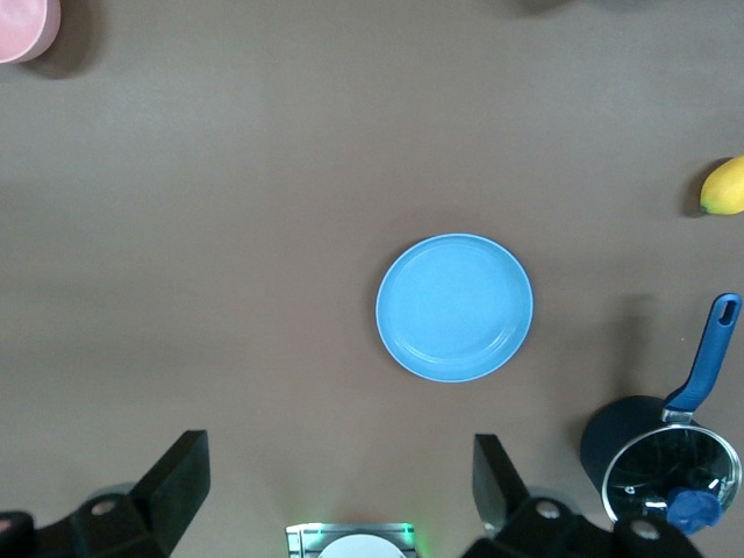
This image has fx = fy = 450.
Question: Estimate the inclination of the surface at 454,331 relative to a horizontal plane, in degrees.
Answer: 1 deg

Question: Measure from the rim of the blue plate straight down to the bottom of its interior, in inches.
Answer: 0.5 inches

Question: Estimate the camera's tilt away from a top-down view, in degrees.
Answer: 14 deg

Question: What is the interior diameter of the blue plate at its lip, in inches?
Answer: 7.3 inches

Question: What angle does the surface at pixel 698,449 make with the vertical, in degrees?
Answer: 62 deg

